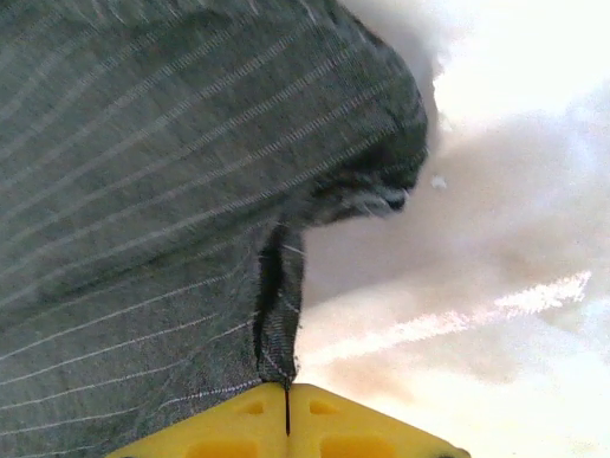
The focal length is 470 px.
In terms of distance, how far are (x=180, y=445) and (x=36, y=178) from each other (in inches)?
6.09

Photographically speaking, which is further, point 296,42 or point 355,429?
point 296,42

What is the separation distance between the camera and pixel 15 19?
0.16 metres

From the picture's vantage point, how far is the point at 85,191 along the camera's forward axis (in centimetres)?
17.3

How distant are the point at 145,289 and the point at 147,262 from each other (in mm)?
11

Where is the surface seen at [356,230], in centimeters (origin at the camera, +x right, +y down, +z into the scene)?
(1.6, 0.0, 14.6)

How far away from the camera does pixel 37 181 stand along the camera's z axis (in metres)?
0.18

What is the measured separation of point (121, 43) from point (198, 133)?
0.04m

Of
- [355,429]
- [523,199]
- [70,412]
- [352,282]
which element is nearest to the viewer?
[355,429]

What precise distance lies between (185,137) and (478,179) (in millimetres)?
90

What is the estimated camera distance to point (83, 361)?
0.652ft

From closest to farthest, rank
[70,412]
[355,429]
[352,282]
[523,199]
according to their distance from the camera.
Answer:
[355,429] → [523,199] → [352,282] → [70,412]

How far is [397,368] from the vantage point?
159 millimetres

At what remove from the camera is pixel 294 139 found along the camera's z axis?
0.14 metres

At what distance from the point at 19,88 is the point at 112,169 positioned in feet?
0.16

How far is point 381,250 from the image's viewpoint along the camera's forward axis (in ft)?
0.48

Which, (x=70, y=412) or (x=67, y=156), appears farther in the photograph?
(x=70, y=412)

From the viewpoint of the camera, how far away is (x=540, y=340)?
137mm

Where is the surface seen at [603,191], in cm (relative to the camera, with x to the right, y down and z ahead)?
(7.4, -0.9, 11.8)

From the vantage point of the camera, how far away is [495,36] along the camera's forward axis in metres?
0.11

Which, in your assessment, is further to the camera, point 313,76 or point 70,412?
point 70,412

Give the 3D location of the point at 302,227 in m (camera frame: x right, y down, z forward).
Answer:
(-0.001, 0.000, 0.147)

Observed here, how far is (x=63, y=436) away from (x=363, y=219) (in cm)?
18.2
